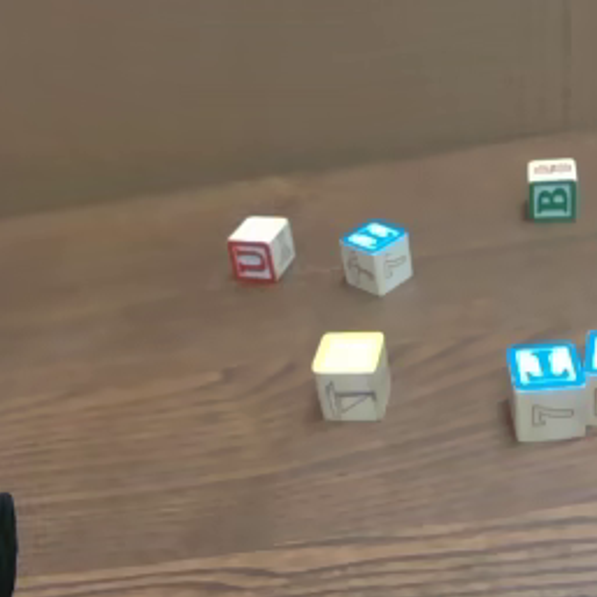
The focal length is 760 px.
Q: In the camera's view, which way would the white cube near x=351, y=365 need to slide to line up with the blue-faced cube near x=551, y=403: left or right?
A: right
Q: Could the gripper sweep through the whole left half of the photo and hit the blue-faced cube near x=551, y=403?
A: no
